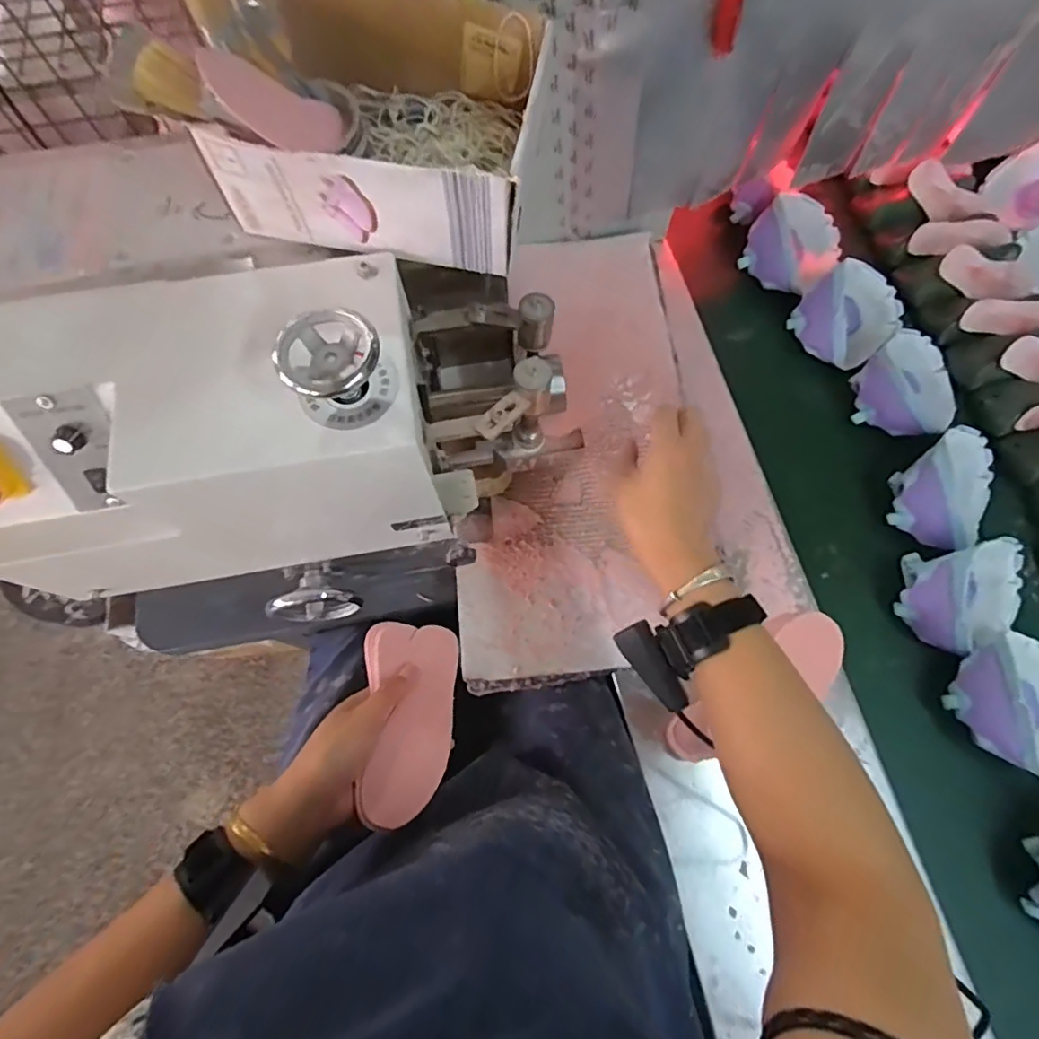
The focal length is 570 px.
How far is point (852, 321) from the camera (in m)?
0.724
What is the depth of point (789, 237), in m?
0.756
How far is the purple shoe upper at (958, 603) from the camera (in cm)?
62.2
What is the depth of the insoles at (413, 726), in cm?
46.7
